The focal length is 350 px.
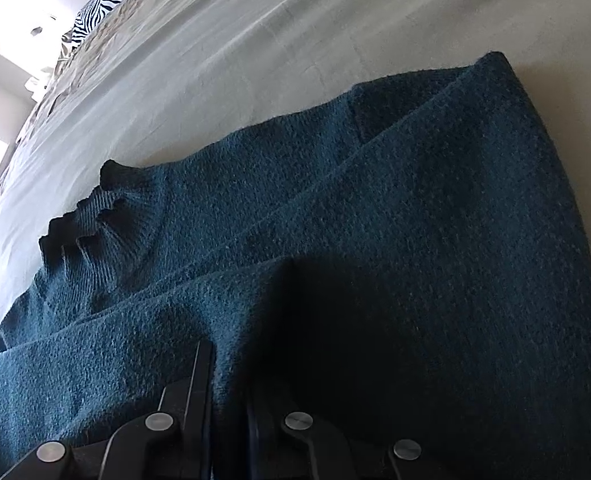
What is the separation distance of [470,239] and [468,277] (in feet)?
0.04

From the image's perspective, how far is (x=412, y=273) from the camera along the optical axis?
102mm

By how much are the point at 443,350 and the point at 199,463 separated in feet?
0.22

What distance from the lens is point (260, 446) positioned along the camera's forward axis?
0.07 m

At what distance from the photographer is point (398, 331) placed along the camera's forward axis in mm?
97

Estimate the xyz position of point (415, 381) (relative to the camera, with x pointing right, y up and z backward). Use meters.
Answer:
(0.035, -0.038, -0.088)

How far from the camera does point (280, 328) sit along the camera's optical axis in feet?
0.38

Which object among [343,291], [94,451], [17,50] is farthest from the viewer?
[17,50]

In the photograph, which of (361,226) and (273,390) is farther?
(361,226)

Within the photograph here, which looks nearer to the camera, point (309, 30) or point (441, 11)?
point (441, 11)

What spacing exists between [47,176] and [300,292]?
447mm

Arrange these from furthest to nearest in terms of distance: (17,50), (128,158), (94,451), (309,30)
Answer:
1. (17,50)
2. (128,158)
3. (309,30)
4. (94,451)

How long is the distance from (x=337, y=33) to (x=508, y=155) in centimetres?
13.4

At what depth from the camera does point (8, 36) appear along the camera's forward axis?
1.25 meters

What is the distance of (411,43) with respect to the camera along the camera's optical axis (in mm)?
150

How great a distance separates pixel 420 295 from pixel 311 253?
0.140ft

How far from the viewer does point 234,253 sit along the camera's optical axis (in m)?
0.14

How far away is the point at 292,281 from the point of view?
11.9cm

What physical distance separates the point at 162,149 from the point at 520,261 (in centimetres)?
21.9

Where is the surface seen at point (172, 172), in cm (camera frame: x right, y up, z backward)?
(-6.9, 4.0, -19.1)

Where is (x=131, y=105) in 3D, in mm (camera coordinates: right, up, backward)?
(-157, 138, -306)

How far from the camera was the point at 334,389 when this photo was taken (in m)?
0.10

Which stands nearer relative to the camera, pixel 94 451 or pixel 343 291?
pixel 94 451
